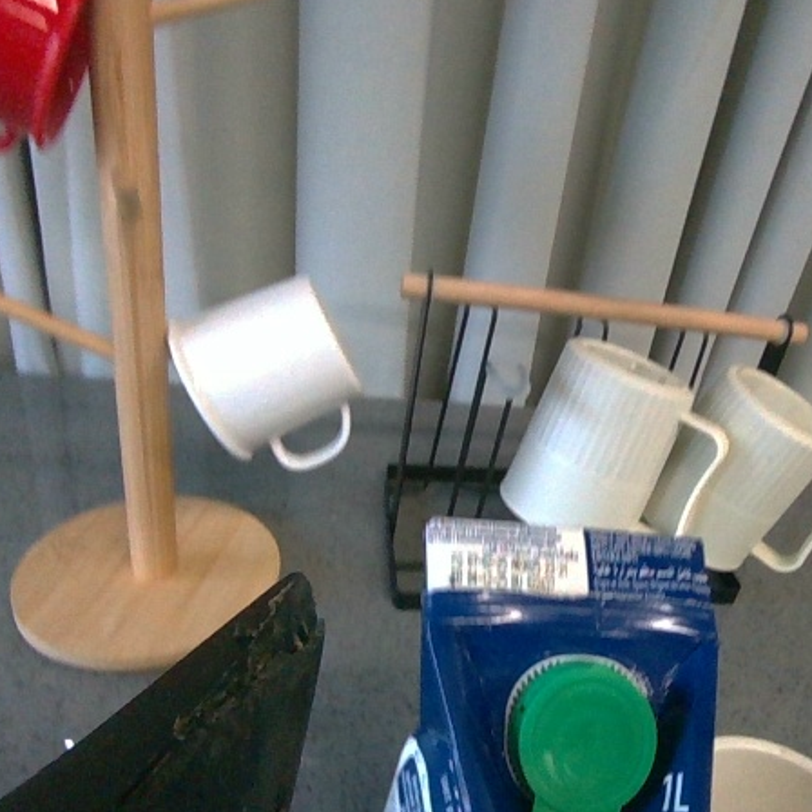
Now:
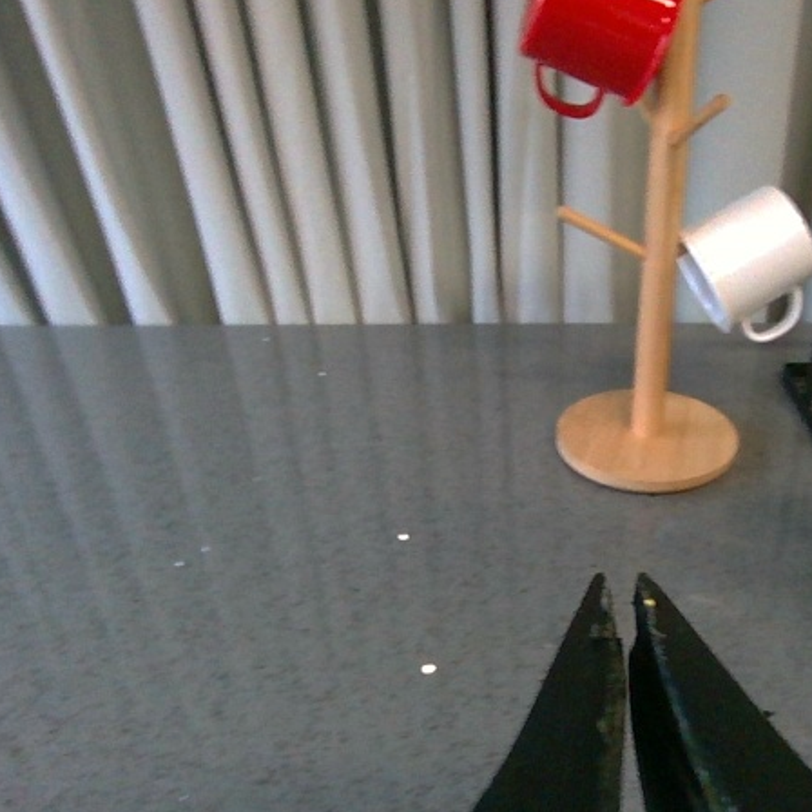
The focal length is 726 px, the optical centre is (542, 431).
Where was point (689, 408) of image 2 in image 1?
[234, 529]
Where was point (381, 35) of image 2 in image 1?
out of view
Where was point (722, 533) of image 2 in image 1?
hidden
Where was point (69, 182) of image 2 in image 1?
out of view
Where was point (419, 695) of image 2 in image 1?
out of view
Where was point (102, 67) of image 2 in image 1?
out of view
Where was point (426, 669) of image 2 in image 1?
out of view
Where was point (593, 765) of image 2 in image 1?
on the gripper
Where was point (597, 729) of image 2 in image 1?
on the gripper
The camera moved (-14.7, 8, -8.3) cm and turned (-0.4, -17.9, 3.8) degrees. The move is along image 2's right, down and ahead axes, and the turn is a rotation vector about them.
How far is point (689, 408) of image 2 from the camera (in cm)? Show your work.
Same point in image 1: (234, 529)
Lens distortion: small
Without the rotation = (234, 529) rotated by (0.4, 17.9, -3.8) degrees = (484, 528)
Disparity in x = 484 - 689 = -205 px
Pixels from centre = 484 - 542 = -58 px
Depth = (focal length · move right - pixels from centre · move ahead) / disparity = (726 · (-14.7) - (-58) · (-8.3)) / (-205) = (-10672.2 - 481.4) / (-205) = -11153.6 / (-205) = 54.4 cm
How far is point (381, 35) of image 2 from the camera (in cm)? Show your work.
Same point in image 1: out of view, so can't triangulate
Depth by eye ≈ 59.0 cm
